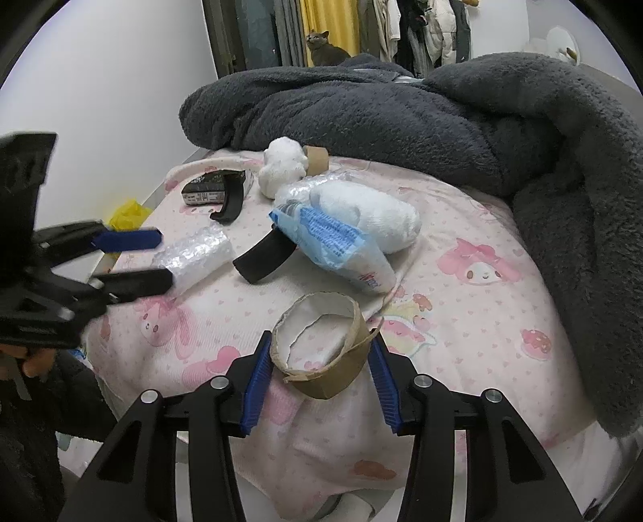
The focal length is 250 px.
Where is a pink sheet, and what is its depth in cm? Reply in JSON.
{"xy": [482, 321], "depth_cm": 13.1}
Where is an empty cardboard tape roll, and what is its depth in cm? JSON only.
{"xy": [322, 341], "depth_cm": 12.9}
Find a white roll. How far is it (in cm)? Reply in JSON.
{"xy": [378, 221], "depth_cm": 13.0}
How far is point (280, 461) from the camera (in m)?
0.100
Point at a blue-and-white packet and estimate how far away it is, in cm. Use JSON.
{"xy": [330, 249], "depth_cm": 11.0}
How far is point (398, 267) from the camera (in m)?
0.159
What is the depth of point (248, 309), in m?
0.149
